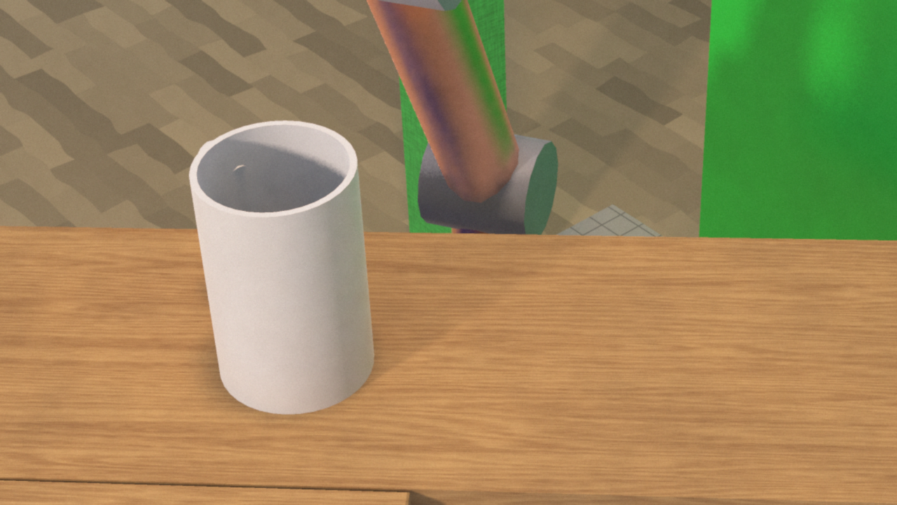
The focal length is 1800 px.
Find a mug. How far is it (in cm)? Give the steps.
Location: (284, 264)
Edge pixels: (266, 122), (308, 412)
Apparent span = √((308 − 266)² + (412 − 122)²) = 293 px
True span ≈ 12.7 cm
Depth = focal length × true span ÷ apparent span = 1800 × 12.7 ÷ 293 = 78.0 cm
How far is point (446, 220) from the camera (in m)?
1.039
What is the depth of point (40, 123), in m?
2.887
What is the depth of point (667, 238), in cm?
87.8
